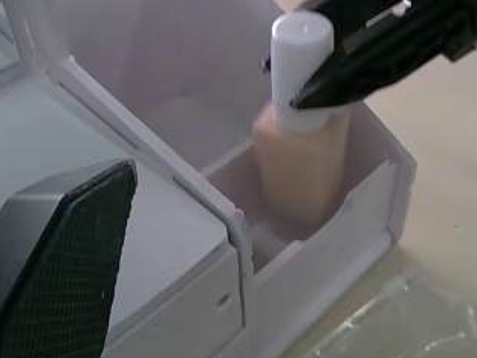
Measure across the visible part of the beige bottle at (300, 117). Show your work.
Physical size: about 3.9 cm
Endpoints: (261, 115), (348, 121)
Size in the image = sqrt((348 - 261)^2 + (121 - 115)^2) = 87 px
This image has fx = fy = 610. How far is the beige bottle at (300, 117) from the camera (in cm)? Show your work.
Distance from the camera = focal length * physical size / size in the image = 610 * 3.9 / 87 = 27.3 cm
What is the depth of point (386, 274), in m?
0.325
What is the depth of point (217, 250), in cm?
19.4
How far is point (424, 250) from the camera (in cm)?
33.6
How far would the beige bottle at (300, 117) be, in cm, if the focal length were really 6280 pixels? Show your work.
Distance from the camera = focal length * physical size / size in the image = 6280 * 3.9 / 87 = 281.5 cm
